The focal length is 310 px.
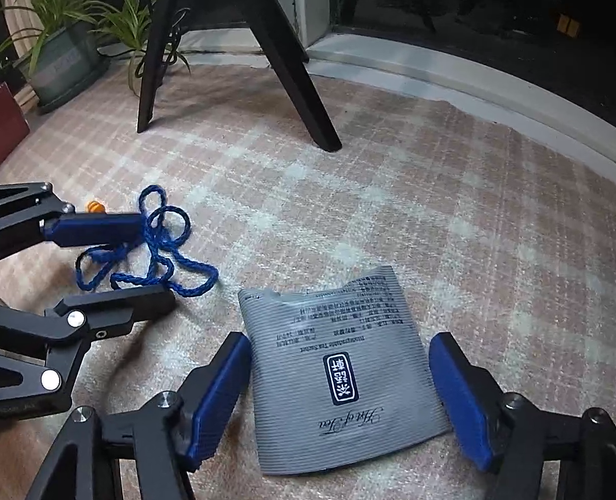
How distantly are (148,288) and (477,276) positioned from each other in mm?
150

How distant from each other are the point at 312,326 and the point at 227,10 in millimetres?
375

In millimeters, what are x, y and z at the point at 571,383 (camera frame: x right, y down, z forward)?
(118, 61, 95)

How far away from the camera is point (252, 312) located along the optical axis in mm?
122

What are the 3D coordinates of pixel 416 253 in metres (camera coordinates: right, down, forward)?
(0.051, 0.002, 0.142)

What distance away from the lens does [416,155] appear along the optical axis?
0.594 ft

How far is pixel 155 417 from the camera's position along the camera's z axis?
0.213ft

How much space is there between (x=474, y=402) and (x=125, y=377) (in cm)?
13.9

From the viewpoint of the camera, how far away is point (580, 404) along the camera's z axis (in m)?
0.088

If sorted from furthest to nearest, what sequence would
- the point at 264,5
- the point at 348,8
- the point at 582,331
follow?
the point at 348,8
the point at 264,5
the point at 582,331

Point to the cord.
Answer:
[153, 247]

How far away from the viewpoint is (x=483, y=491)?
0.258 ft

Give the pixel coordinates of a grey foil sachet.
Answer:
[342,370]

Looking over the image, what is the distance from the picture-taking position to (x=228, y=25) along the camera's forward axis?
1.001ft

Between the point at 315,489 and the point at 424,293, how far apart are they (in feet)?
0.306

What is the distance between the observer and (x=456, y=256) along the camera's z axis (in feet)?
0.456

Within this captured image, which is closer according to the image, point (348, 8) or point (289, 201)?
point (289, 201)

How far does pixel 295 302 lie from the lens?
121 mm

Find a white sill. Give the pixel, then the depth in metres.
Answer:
[514,90], 0.200 metres

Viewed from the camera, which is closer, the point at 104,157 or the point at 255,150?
the point at 255,150
